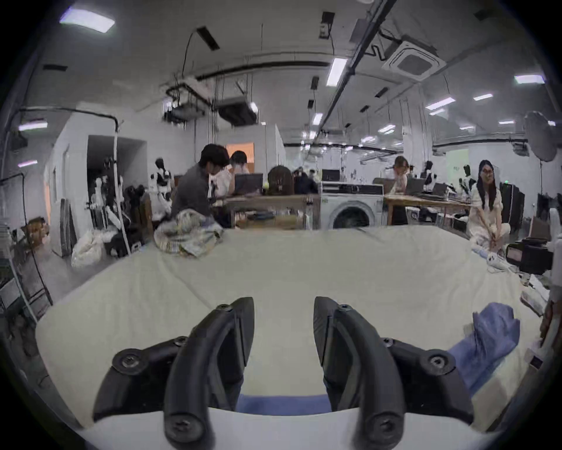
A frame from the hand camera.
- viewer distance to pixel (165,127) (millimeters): 3784
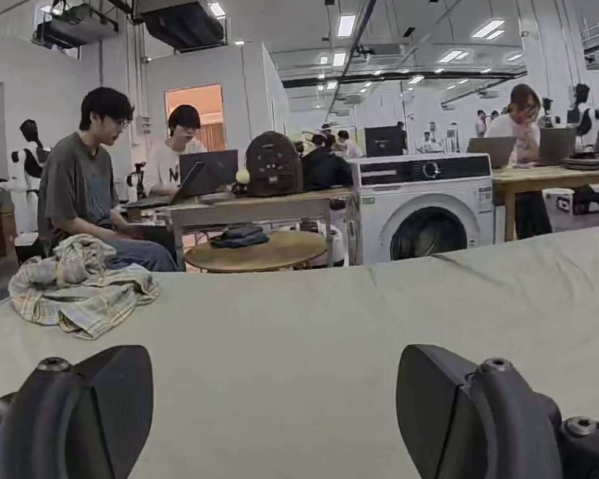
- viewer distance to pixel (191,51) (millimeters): 5499
